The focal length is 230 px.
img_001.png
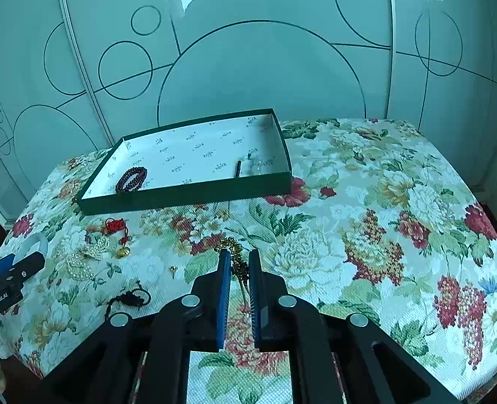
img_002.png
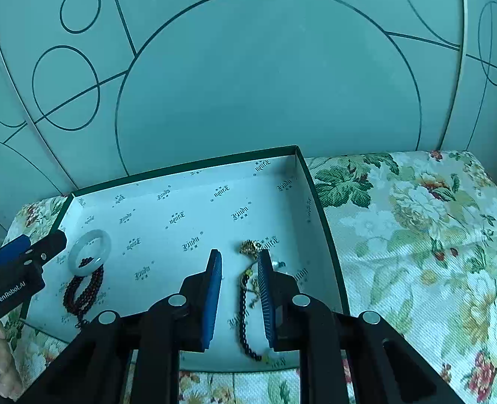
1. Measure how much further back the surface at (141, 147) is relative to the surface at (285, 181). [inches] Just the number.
2.5
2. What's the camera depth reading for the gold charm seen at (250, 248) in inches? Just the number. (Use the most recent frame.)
8.0
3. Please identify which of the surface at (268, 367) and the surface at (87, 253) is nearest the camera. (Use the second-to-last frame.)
surface at (268, 367)
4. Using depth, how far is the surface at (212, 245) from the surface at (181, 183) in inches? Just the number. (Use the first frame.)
5.2
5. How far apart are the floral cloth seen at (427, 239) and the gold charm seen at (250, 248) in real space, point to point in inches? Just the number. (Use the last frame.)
7.0
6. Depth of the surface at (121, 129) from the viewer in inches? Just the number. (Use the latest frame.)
11.6
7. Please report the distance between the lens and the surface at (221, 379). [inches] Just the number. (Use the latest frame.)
5.3
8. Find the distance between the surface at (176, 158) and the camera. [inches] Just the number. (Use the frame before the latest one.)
15.5
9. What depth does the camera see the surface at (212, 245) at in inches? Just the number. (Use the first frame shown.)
9.7
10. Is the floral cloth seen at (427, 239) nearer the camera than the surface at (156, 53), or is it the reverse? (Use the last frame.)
floral cloth seen at (427, 239)
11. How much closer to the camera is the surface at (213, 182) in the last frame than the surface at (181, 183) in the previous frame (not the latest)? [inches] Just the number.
2.5
